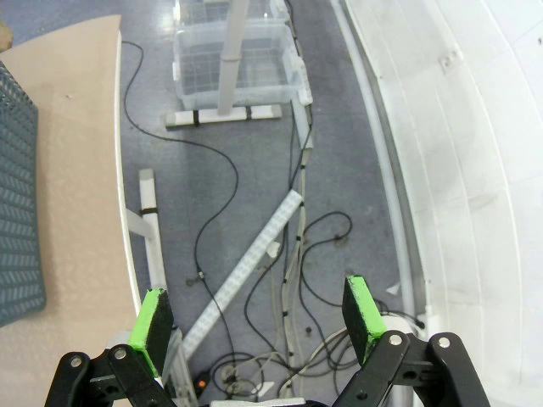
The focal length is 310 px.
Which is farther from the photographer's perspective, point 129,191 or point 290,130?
point 290,130

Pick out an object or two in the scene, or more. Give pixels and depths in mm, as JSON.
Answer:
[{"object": "plastic box", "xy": [199, 64], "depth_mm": 1294}]

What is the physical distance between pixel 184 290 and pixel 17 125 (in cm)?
98.0

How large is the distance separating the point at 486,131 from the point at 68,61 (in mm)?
1112

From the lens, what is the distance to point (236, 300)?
1.184 m

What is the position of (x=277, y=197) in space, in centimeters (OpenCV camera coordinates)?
(2.6, -6.1, 126.5)

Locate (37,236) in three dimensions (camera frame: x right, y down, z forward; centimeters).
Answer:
(-28.3, 2.9, 29.6)

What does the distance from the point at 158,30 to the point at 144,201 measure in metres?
0.887

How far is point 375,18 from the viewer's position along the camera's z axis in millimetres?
1258

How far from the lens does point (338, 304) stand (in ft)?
4.093

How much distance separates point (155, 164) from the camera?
1200 mm

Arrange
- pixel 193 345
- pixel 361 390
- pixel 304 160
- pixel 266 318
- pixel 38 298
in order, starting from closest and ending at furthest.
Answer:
1. pixel 361 390
2. pixel 38 298
3. pixel 193 345
4. pixel 266 318
5. pixel 304 160

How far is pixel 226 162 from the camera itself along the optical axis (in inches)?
49.22

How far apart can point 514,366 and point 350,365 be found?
2.344 ft

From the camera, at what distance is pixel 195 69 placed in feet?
4.219

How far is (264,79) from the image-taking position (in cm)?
133.8

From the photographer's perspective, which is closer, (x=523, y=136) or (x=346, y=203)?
(x=523, y=136)

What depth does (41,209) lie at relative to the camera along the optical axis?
0.302 meters
